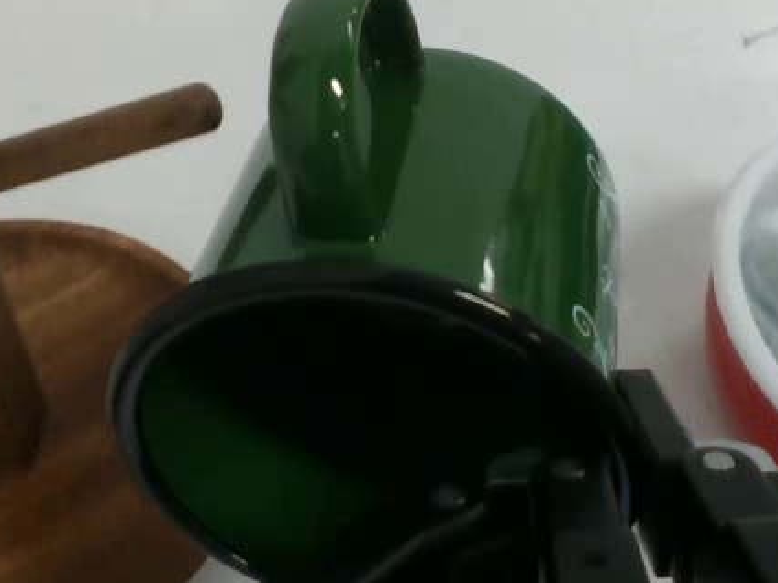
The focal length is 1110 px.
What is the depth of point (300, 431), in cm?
21.7
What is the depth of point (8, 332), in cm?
30.5
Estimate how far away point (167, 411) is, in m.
0.194
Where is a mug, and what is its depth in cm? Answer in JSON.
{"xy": [443, 180], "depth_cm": 17.4}
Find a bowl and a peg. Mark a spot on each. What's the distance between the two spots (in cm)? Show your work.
Bowl: at (749, 259), depth ~ 35.2 cm
Peg: at (76, 143), depth ~ 23.2 cm
Offset in the image plane ~ 17.6 cm
Depth offset = 35.2 - 23.2 = 12.0 cm
Total distance = sqrt(offset in the image plane**2 + depth offset**2) = sqrt(17.6**2 + 12.0**2) = 21.3 cm
